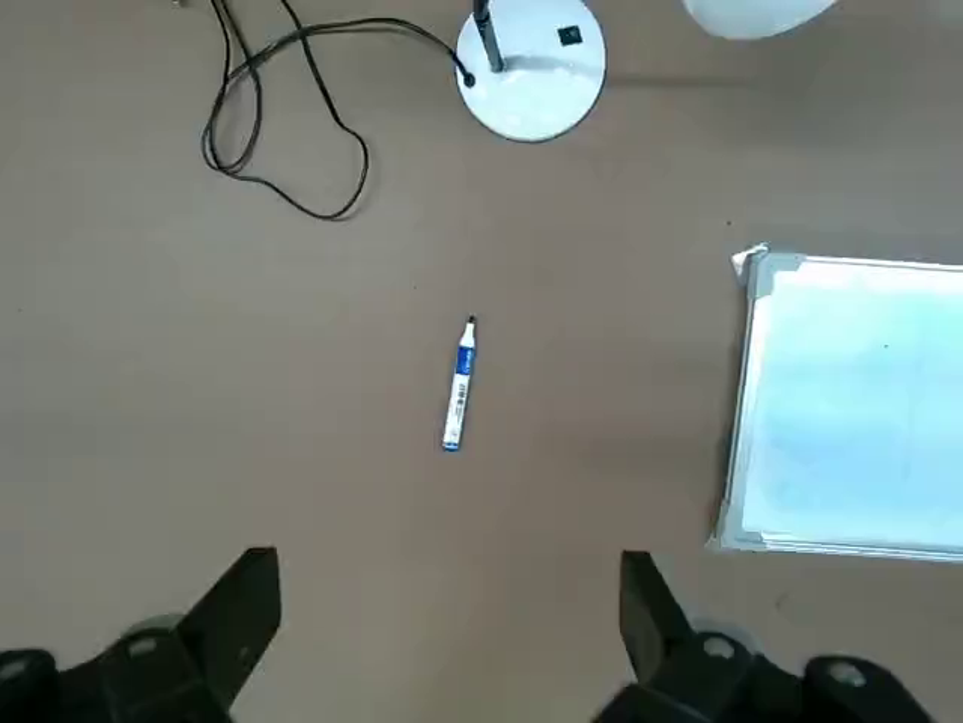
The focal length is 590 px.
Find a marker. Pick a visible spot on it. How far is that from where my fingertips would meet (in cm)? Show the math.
Where the fingertips would meet: pixel (453, 559), depth: about 15.6 cm
Marker: pixel (459, 389), depth: about 57.9 cm
Ahead = object depth - fingertip depth = 57.9 - 15.6 = 42.3 cm
Right of the fingertips: about -1.6 cm
Down from the fingertips: about -3.1 cm
Distance = sqrt(ahead^2 + right^2 + down^2) = sqrt(42.3^2 + (-1.6)^2 + (-3.1)^2) = 42.4 cm
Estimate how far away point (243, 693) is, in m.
0.635
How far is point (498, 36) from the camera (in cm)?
53.5
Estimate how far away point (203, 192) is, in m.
0.577
